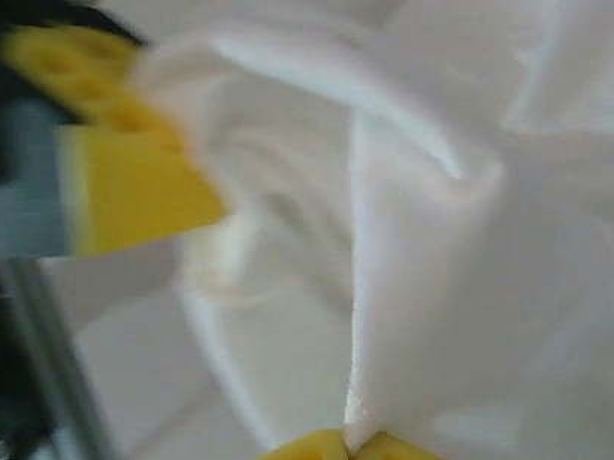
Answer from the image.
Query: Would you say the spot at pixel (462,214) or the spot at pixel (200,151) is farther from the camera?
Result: the spot at pixel (200,151)
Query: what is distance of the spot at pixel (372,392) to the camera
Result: 9.4 centimeters
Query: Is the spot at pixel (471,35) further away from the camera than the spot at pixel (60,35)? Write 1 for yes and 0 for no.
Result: 1
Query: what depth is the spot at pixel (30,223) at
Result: 15.3 centimeters
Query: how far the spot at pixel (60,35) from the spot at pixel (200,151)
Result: 5.0 centimeters
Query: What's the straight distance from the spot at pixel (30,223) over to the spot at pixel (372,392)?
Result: 10.3 centimeters
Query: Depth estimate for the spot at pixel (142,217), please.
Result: 14.6 centimeters
